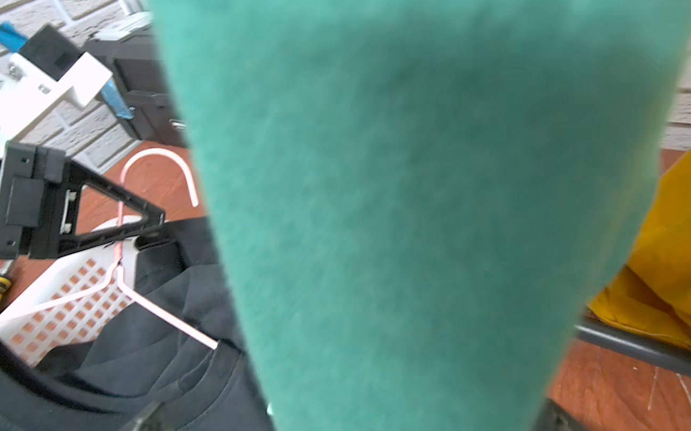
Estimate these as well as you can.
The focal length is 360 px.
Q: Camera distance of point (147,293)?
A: Around 14.0 inches.
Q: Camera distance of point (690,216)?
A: Around 10.5 inches.
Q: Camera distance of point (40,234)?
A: Around 10.0 inches.
